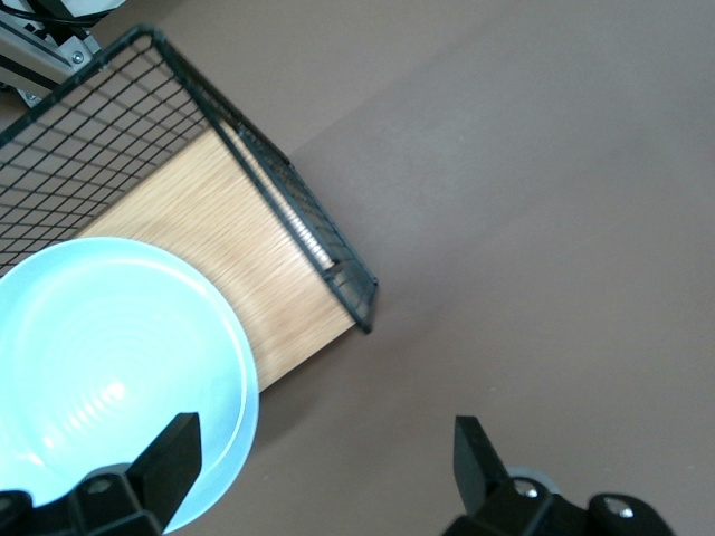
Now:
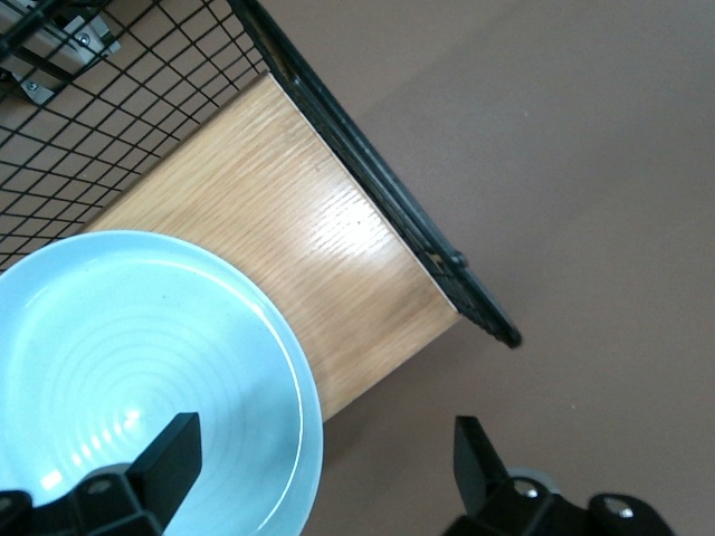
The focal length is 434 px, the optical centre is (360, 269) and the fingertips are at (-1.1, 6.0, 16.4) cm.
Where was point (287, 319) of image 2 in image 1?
[235, 310]
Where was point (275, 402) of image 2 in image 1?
[224, 374]
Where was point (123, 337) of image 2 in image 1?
[109, 320]
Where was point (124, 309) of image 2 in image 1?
[109, 298]
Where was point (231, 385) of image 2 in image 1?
[193, 360]
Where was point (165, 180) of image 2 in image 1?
[143, 197]
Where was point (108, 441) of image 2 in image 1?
[100, 407]
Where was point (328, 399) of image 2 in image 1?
[267, 371]
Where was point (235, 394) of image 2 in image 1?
[195, 366]
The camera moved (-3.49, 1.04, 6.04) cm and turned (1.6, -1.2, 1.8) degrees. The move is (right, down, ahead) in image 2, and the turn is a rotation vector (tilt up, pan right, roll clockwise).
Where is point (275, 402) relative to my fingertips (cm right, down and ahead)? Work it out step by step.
Same point in image 1: (224, 374)
Lens distortion: small
With the camera's turn undone = (224, 374) rotated by (-1.6, 1.2, -1.8) degrees = (237, 390)
Disparity in x = 237 - 275 = -38 px
Pixels from centre = 237 - 360 = -123 px
Depth = (focal length * move right - pixels from centre * move ahead) / disparity = (434 * (-3.49) - (-123) * 6.04) / (-38) = (-1514.66 - (-742.92)) / (-38) = -771.74 / (-38) = 20.3 cm
Right of the camera = (x - centre x) * depth / focal length = (275 - 360) * 20.3 / 434 = -4.0 cm
Down from the camera = (y - centre y) * depth / focal length = (402 - 269) * 20.3 / 434 = 6.2 cm
From the fingertips = (right, down, depth) - fingertips = (-4.0, 6.2, 20.3) - (-1.1, 6.0, 16.4) = (-2.9, 0.2, 3.9) cm
Would the fingertips close on that exact spot? no
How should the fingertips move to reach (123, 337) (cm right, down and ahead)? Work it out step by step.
Same point in image 1: (109, 320)
Lens distortion: small
With the camera's turn undone = (109, 320) rotated by (-1.6, 1.2, -1.8) degrees = (122, 339)
Disparity in y = 339 - 337 = 2 px, too small to triangulate
Estimated depth ≈ 21.2 cm
Right of the camera = (x - centre x) * depth / focal length = (123 - 360) * 21.2 / 434 = -11.6 cm
Down from the camera = (y - centre y) * depth / focal length = (337 - 269) * 21.2 / 434 = 3.3 cm
From the fingertips = (right, down, depth) - fingertips = (-11.6, 3.3, 21.2) - (-1.1, 6.0, 16.4) = (-10.5, -2.7, 4.8) cm
Would the fingertips close on that exact spot? no
